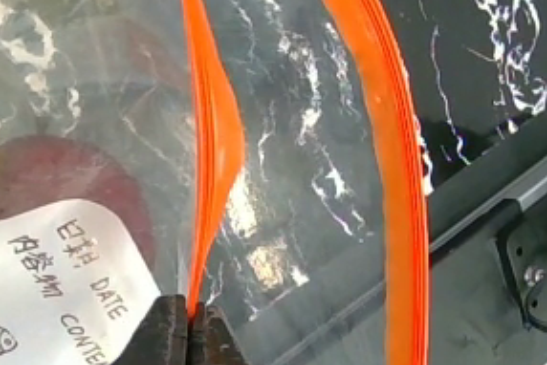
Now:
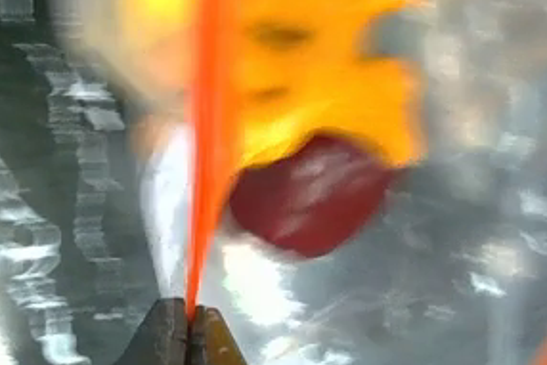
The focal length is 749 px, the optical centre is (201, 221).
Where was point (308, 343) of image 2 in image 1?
out of view
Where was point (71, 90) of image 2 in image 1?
out of view
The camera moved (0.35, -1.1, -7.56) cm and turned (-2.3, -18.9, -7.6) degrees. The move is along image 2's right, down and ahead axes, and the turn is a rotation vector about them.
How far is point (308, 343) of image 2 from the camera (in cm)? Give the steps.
Same point in image 1: out of view, so can't triangulate
Depth by eye ≈ 43.0 cm
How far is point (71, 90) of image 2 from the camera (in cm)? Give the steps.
Same point in image 1: out of view, so can't triangulate
Depth by eye ≈ 38.4 cm
